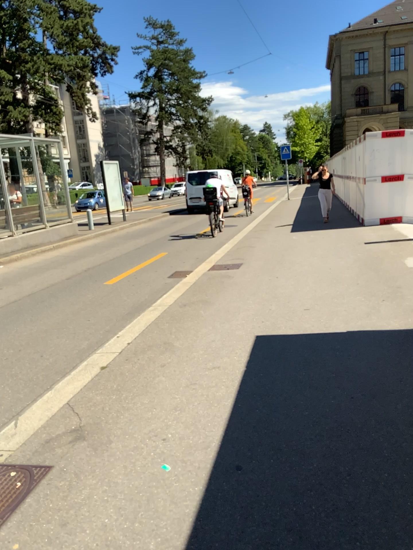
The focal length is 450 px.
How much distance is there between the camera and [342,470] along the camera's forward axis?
7.13ft

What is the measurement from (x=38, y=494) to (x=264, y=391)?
4.86 ft

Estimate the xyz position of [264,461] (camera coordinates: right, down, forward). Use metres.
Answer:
(0.29, 0.95, 2.29)

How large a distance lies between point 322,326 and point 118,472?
249 cm

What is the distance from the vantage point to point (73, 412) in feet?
9.85

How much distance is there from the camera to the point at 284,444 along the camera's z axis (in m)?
2.41

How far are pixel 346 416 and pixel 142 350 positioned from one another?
6.36ft

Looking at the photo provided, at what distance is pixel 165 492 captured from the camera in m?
2.13

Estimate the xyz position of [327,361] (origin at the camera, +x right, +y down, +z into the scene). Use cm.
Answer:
(90, 66, 341)

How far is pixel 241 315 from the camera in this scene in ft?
15.5

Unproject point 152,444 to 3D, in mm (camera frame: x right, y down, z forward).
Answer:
(-305, 957, 2535)

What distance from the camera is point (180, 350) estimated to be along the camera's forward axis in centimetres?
391

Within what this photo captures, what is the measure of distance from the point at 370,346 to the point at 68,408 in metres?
2.34

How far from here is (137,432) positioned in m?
2.68

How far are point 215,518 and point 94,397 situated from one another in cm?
150

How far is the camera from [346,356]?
11.4 feet

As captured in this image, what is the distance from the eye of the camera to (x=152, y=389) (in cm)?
322
